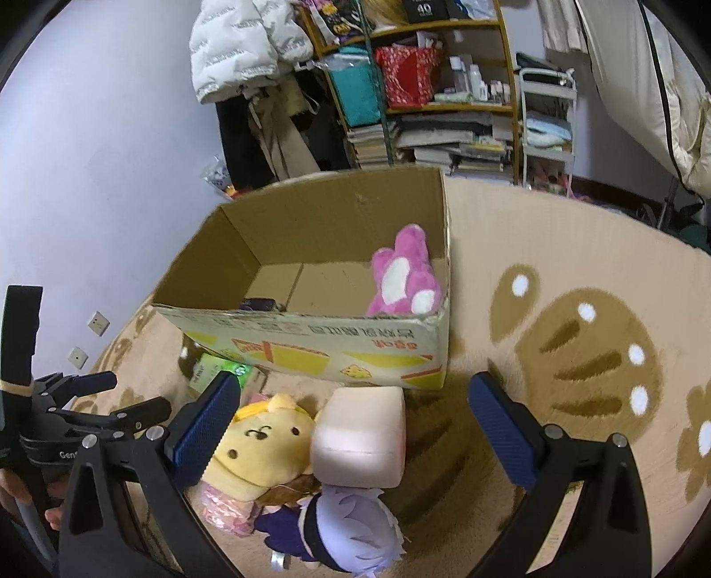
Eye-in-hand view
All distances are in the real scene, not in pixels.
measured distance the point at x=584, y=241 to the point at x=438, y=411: 269 mm.
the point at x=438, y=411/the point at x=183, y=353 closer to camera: The point at x=438, y=411.
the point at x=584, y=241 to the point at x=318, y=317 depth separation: 104 mm.
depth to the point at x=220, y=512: 152 mm.
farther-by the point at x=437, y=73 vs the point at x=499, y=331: 514 mm.
